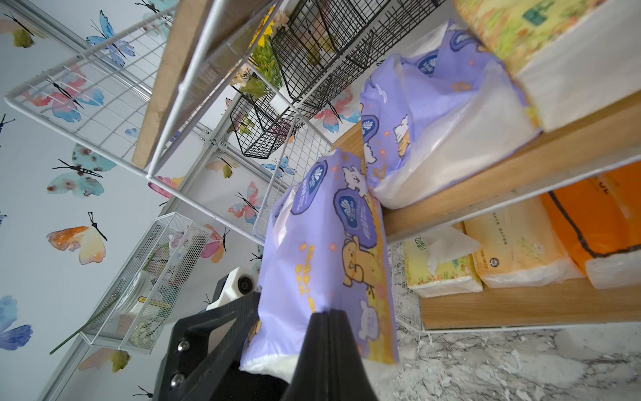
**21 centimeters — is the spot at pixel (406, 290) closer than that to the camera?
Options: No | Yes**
No

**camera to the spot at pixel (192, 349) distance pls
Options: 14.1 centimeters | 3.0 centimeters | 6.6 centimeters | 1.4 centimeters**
14.1 centimeters

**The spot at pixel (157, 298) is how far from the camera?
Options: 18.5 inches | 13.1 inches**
18.5 inches

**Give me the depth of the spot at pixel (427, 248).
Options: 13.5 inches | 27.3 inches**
13.5 inches

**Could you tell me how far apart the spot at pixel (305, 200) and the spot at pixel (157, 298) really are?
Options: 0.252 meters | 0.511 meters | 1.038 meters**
0.511 meters

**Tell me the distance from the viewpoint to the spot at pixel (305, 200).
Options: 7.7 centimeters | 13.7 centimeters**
13.7 centimeters

